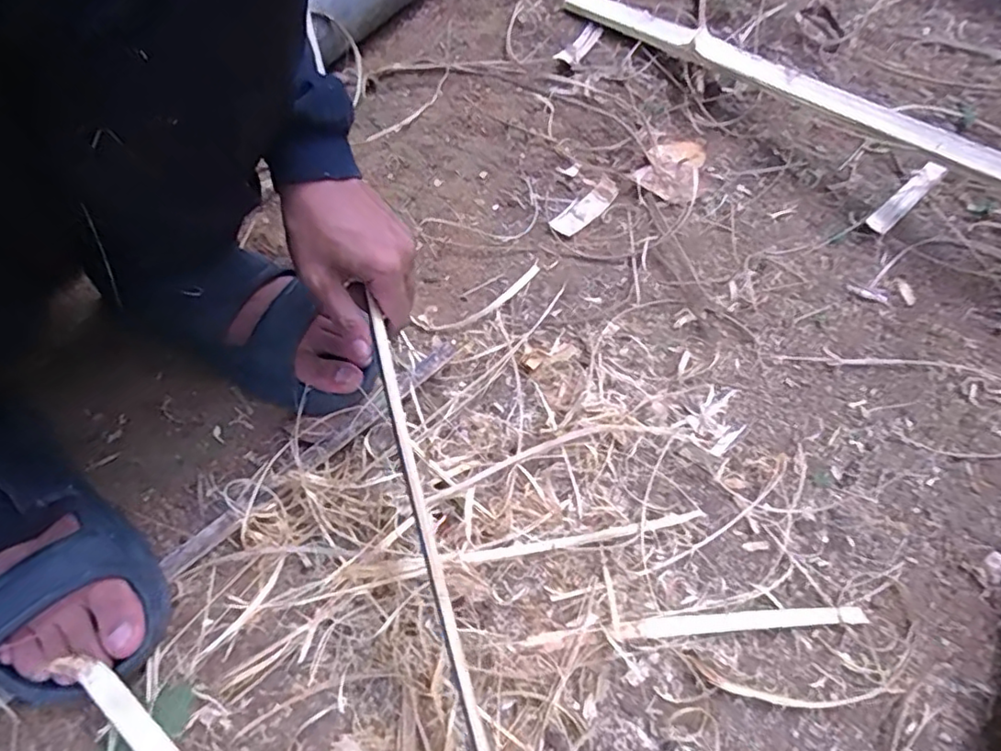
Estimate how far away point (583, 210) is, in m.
0.657
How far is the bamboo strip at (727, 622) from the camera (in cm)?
45.4
